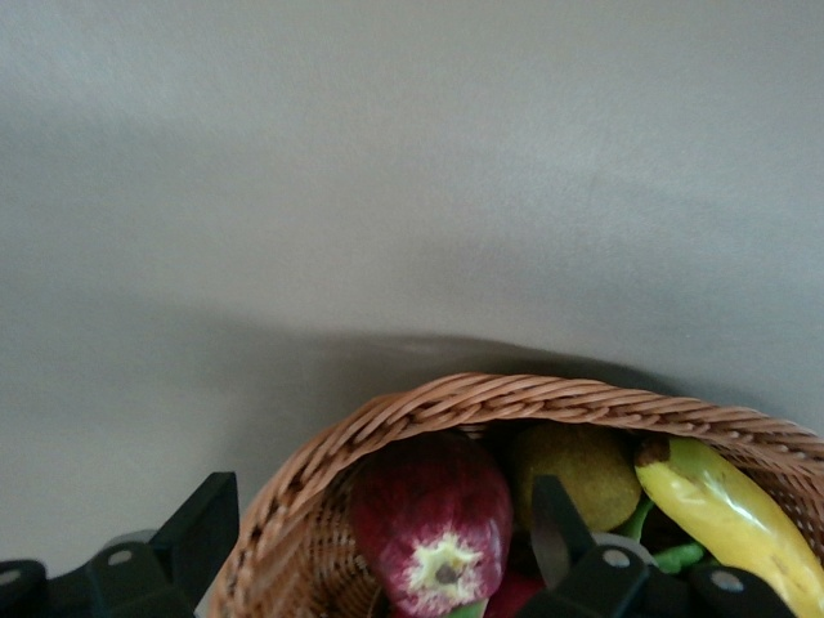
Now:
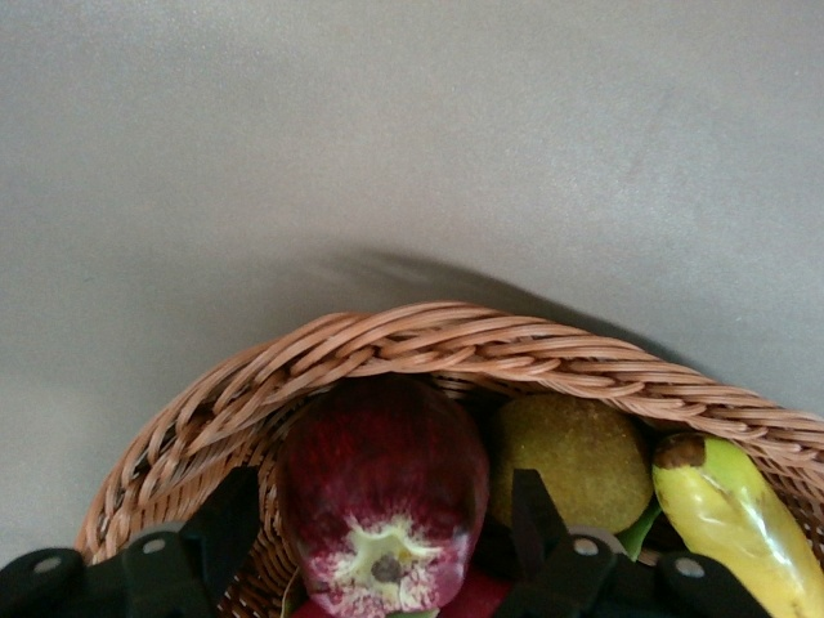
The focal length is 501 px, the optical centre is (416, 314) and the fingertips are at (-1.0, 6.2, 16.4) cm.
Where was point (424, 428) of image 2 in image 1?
[455, 468]
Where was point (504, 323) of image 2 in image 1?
[499, 383]
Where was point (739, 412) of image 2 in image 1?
[686, 415]
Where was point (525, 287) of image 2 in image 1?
[514, 342]
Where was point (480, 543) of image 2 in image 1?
[511, 546]
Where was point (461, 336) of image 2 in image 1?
[470, 398]
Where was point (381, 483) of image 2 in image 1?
[431, 513]
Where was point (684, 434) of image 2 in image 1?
[652, 438]
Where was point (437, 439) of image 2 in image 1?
[466, 475]
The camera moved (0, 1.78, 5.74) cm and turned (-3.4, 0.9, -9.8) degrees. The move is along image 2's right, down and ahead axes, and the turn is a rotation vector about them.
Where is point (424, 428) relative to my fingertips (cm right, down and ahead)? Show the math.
Match in image 1: (455, 468)
Lens distortion: small
Without the rotation = (455, 468) rotated by (3.4, -0.9, 9.8) degrees = (423, 440)
Shift in y = 440 − 428 = 12 px
Pixels from centre = 440 − 314 = 126 px
Depth = (focal length × move down − pixels from centre × move ahead) ÷ shift = (501 × 1.78 − 126 × 5.74) ÷ 12 = (891.78 − 723.24) ÷ 12 = 168.54 ÷ 12 = 14.0 cm
Right of the camera = (x − centre x) × depth ÷ focal length = (424 − 416) × 14.0 ÷ 501 = 0.2 cm
Down from the camera = (y − centre y) × depth ÷ focal length = (428 − 314) × 14.0 ÷ 501 = 3.2 cm
Offset = (right, down, depth) − fingertips = (0.2, 3.2, 14.0) − (-1.0, 6.2, 16.4) = (1.2, -3.0, -2.4) cm
Between the fingers? no
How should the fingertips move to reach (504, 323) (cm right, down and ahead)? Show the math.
Match in image 1: (499, 383)
Lens distortion: small
Without the rotation = (499, 383) rotated by (3.4, -0.9, 9.8) degrees = (480, 365)
Shift in y = 365 − 323 = 42 px
Pixels from centre = 365 − 314 = 51 px
Depth = (focal length × move down − pixels from centre × move ahead) ÷ shift = (501 × 1.78 − 51 × 5.74) ÷ 42 = (891.78 − 292.74) ÷ 42 = 599.04 ÷ 42 = 14.3 cm
Right of the camera = (x − centre x) × depth ÷ focal length = (504 − 416) × 14.3 ÷ 501 = 2.5 cm
Down from the camera = (y − centre y) × depth ÷ focal length = (323 − 314) × 14.3 ÷ 501 = 0.3 cm
Offset = (right, down, depth) − fingertips = (2.5, 0.3, 14.3) − (-1.0, 6.2, 16.4) = (3.5, -5.9, -2.1) cm
Between the fingers? no
